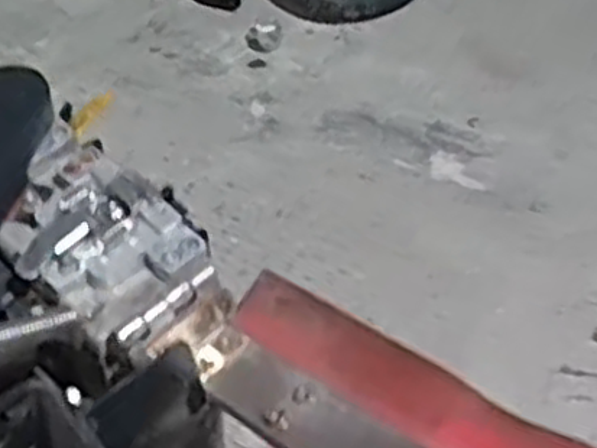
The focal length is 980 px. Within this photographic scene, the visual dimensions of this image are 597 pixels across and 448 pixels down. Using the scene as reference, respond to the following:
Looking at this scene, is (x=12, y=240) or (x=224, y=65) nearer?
(x=12, y=240)

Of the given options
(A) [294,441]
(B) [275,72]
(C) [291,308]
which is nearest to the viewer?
(A) [294,441]

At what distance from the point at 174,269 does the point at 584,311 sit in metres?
0.593

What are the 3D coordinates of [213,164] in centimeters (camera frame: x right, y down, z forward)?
(-8.8, -6.1, 99.6)

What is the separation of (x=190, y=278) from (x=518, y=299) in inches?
22.13

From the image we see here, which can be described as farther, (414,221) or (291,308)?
(414,221)

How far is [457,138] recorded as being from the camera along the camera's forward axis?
104.3 cm

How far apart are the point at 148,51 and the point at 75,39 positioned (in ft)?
0.276

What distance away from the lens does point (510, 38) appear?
127.2 centimetres

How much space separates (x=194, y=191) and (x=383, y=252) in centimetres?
19.5

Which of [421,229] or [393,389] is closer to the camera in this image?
[393,389]

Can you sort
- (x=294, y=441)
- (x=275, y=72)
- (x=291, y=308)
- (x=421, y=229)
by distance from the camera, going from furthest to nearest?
1. (x=275, y=72)
2. (x=421, y=229)
3. (x=291, y=308)
4. (x=294, y=441)

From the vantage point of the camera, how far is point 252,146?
102.4 cm

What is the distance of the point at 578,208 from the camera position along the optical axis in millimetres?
984

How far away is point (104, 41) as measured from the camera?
1.104m

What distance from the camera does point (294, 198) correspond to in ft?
3.202

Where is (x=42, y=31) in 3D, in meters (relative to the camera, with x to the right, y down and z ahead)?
(-0.295, -0.222, 1.109)

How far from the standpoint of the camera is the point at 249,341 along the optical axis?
41.1 centimetres

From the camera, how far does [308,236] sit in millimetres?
948

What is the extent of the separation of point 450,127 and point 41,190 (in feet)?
2.192

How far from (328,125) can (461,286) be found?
241 millimetres

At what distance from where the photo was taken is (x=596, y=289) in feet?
3.048

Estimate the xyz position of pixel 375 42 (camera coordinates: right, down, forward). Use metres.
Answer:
(0.084, -0.204, 1.115)
